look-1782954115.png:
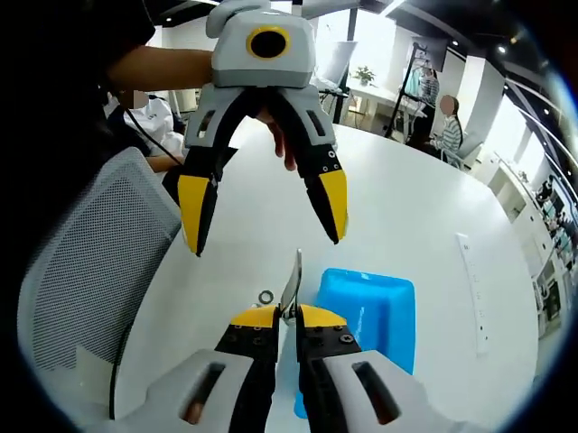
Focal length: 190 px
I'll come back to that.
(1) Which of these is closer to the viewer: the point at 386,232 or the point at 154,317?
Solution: point at 154,317
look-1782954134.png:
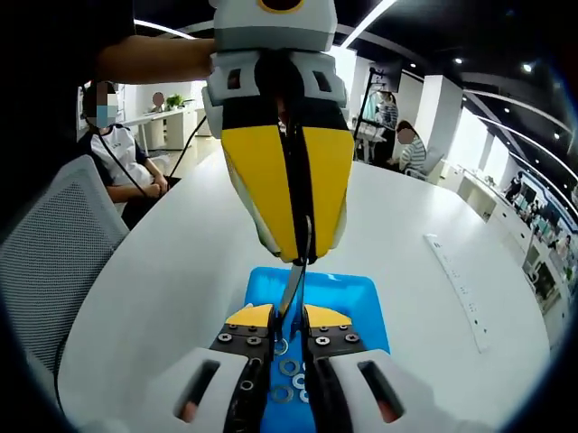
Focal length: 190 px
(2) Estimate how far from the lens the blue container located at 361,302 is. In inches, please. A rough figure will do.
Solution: 7
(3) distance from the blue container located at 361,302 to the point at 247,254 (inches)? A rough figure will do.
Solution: 6
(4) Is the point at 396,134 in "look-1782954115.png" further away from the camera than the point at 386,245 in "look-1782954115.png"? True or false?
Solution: True
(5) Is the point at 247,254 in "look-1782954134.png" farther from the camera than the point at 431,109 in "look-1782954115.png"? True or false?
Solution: False
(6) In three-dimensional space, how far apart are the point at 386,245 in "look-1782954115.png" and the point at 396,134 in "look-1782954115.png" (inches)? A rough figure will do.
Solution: 91
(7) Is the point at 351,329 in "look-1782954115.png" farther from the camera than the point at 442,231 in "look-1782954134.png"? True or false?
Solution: False
